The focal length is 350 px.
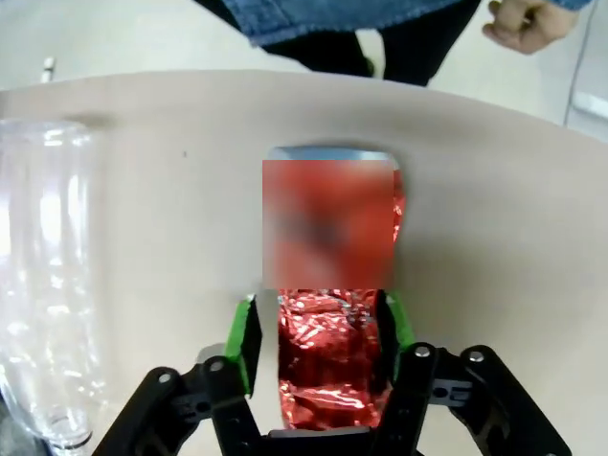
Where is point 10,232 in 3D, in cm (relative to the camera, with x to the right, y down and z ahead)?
(-26.2, 0.2, 23.3)

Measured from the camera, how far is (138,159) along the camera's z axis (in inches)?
7.33

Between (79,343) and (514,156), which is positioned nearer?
(514,156)

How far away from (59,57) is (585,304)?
6.671 ft

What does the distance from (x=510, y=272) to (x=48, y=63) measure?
2086mm

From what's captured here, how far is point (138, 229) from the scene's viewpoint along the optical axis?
0.629ft

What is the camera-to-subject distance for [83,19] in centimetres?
125.3

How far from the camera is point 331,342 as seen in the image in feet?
0.45

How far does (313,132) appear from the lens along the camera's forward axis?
16.0cm

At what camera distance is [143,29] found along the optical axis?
1.14m

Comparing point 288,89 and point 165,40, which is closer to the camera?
point 288,89

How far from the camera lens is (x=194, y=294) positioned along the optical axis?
0.613 ft

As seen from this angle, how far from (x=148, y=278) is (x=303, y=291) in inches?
4.24

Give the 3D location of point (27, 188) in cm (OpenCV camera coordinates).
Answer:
(-22.4, -3.3, 21.9)

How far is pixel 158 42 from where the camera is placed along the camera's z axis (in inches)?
44.52

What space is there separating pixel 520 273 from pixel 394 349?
0.08 metres

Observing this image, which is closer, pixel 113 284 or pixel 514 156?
pixel 514 156
